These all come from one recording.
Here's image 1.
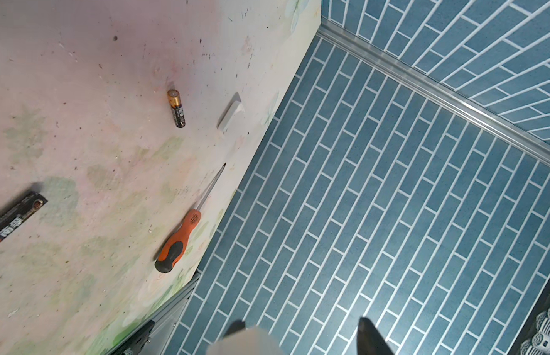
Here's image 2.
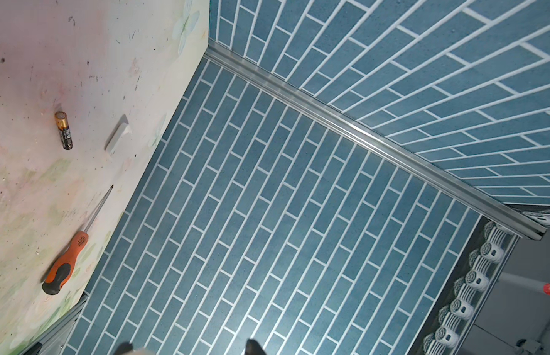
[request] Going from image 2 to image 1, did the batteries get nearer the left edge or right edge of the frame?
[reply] Right edge.
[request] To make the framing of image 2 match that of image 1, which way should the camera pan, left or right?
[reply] Left.
